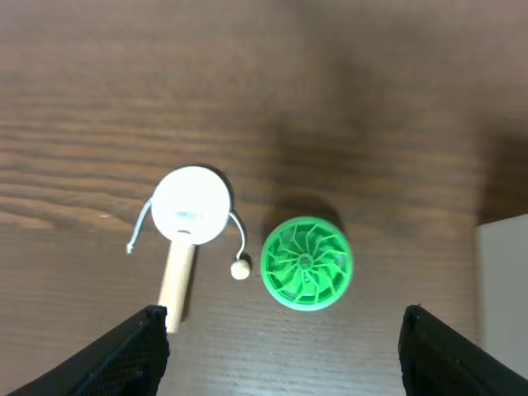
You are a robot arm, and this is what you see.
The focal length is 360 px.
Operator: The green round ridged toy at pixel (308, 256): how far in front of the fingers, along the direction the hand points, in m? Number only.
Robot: 0.094
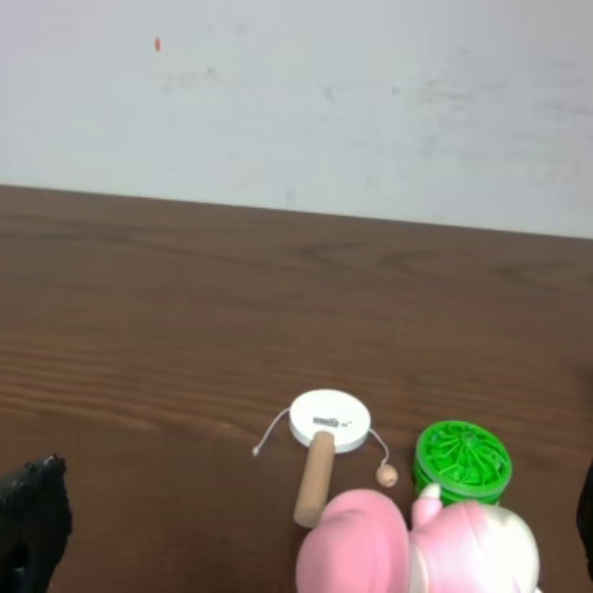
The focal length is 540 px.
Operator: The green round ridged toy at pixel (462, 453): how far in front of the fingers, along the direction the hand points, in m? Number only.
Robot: 0.154
